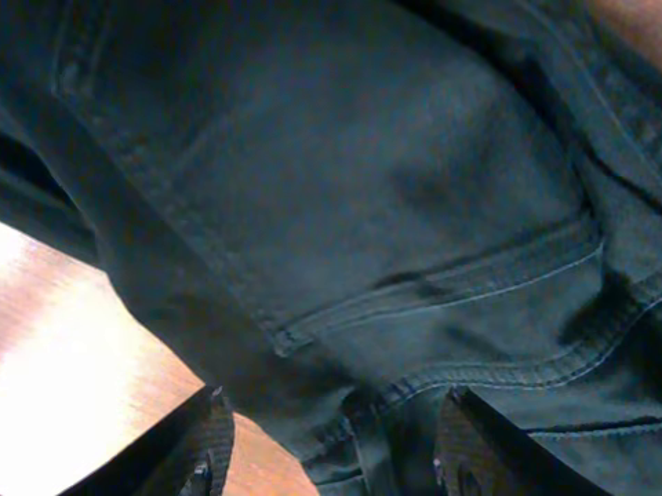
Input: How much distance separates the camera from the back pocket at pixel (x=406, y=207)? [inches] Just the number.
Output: 8.1
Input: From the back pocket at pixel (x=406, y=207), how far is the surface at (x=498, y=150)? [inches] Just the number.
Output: 1.8
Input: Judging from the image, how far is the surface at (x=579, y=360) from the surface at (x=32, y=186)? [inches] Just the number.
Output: 11.8
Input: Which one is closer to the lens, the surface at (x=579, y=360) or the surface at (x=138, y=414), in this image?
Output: surface at (x=579, y=360)
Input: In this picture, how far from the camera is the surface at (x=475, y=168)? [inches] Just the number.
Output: 7.7
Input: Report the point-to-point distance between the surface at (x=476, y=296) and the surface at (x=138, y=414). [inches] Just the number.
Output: 9.0
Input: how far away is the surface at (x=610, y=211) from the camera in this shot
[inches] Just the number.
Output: 7.5
